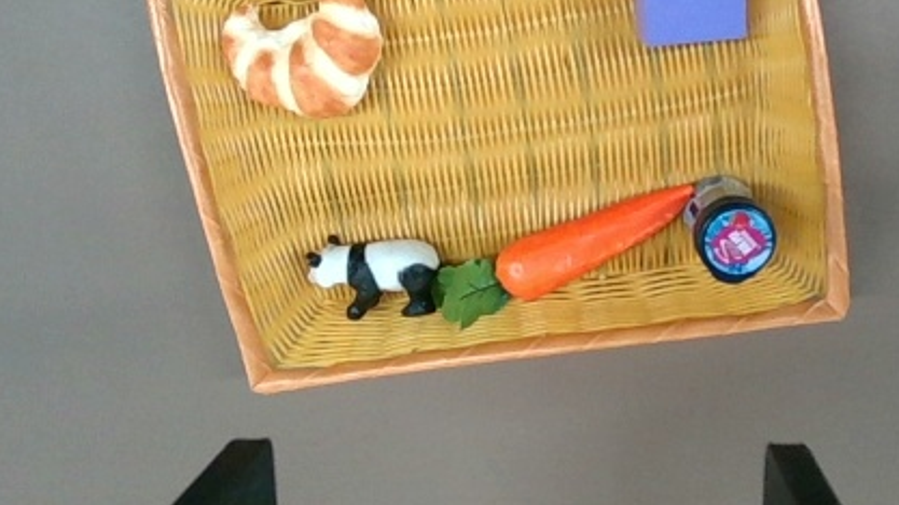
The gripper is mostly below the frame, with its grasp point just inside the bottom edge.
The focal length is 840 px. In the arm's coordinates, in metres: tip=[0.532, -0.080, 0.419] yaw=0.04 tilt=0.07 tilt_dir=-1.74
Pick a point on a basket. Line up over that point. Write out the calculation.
Basket: pixel (518, 108)
Where the gripper would land: (565, 174)
Error right in the image ≈ -0.031 m
Error up in the image ≈ 0.045 m
Image right, in the arm's axes = (cos(yaw), sin(yaw)) = (cos(0.04), sin(0.04)) = (0.999, 0.040)
Image up, in the arm's axes = (-sin(yaw), cos(yaw)) = (-0.040, 0.999)
Move = error right × image right + error up × image up = -0.031 × (0.999, 0.040) + 0.045 × (-0.040, 0.999) = (-0.033, 0.044) m
Target = tip + move = (0.532, -0.080) + (-0.033, 0.044) = (0.499, -0.036) m
Distance to move = √((-0.033)² + 0.044²) = 0.055 m
Lined up before the move (within 0.02 m)? 0.055 ≥ 0.02, so no
